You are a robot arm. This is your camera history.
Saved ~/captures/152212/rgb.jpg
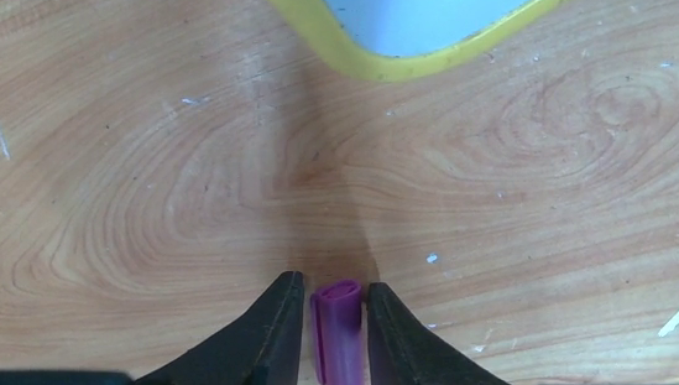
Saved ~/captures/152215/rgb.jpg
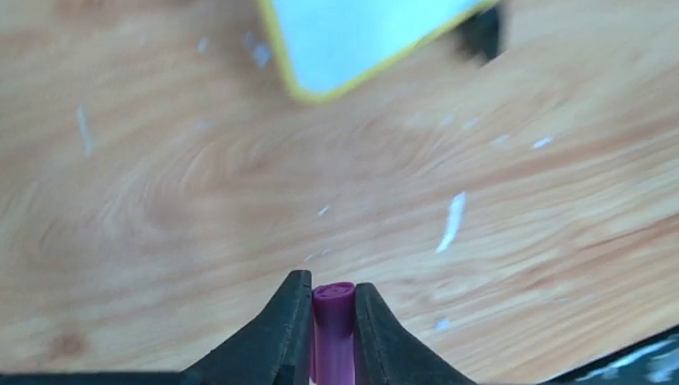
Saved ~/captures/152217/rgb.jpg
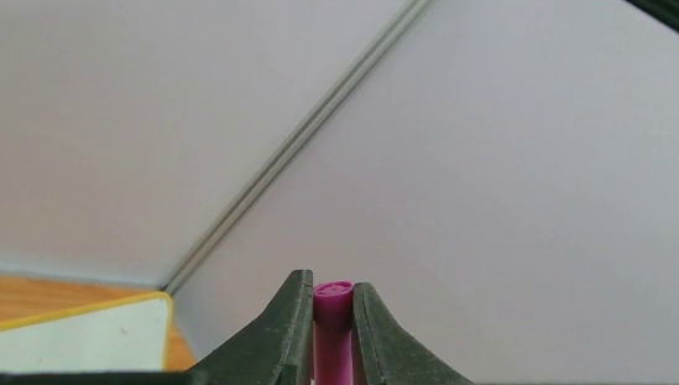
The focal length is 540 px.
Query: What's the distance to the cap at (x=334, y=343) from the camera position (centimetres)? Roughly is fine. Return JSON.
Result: {"answer_cm": 14}
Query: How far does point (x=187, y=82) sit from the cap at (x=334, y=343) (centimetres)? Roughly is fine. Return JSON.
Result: {"answer_cm": 74}
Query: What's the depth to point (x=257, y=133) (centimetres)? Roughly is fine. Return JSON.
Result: {"answer_cm": 99}
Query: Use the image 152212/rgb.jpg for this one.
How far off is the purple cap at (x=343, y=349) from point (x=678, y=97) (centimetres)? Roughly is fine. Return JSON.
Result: {"answer_cm": 11}
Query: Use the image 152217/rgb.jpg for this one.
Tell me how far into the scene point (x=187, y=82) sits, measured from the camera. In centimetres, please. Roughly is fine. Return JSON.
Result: {"answer_cm": 81}
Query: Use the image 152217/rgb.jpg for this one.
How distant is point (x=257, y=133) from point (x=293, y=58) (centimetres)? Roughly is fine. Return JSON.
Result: {"answer_cm": 15}
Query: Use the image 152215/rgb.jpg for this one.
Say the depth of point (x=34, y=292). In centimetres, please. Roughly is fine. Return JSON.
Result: {"answer_cm": 25}
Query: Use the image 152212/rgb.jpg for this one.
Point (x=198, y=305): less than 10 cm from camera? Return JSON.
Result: {"answer": false}
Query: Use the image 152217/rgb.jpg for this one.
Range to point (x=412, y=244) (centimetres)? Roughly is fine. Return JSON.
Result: {"answer_cm": 90}
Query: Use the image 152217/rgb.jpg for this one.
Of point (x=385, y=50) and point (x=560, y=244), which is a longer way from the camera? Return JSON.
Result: {"answer": "point (x=385, y=50)"}
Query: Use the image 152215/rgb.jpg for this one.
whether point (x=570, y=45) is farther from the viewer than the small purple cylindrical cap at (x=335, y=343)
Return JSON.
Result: {"answer": true}
